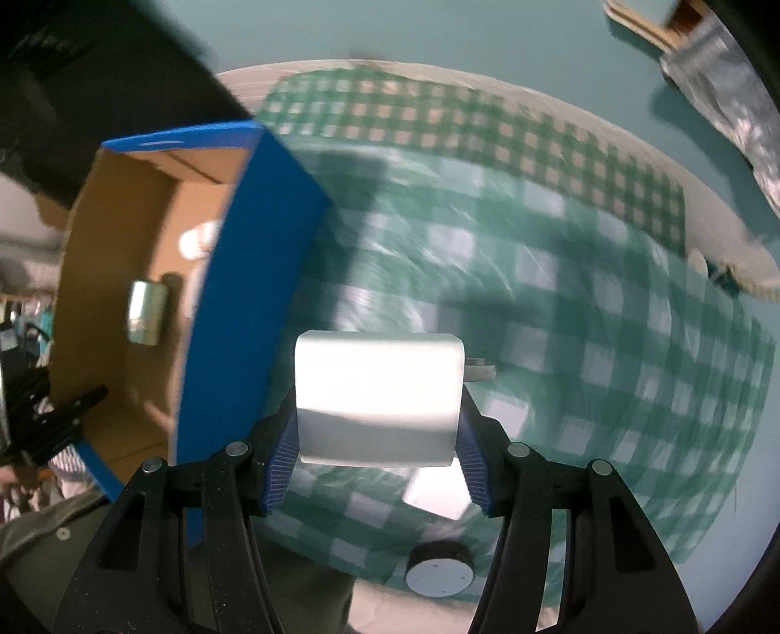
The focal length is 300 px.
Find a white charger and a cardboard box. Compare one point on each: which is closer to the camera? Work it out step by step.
White charger: pixel (378, 395), depth: about 9.8 cm
Cardboard box: pixel (234, 292), depth: about 15.6 cm
Comparison: 9.8 < 15.6
Closer: white charger
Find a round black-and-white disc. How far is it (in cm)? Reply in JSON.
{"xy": [438, 570], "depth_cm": 17.4}
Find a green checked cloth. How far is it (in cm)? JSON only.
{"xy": [560, 302], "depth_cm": 19.5}
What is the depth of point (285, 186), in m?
0.169
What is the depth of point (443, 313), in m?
0.211
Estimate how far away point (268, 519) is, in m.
0.229
